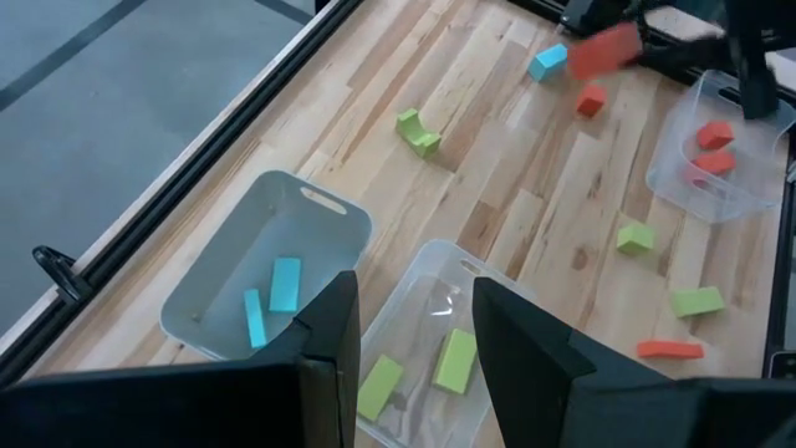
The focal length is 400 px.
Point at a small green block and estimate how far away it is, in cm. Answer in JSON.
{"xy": [700, 300], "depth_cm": 50.7}
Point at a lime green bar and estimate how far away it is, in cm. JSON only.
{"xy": [457, 356], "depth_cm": 42.4}
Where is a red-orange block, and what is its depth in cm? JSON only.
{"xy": [714, 136], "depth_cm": 60.1}
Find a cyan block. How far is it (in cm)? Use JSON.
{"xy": [549, 62], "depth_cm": 62.3}
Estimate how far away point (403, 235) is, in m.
0.510
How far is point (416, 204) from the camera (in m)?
0.529
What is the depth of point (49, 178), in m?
1.381
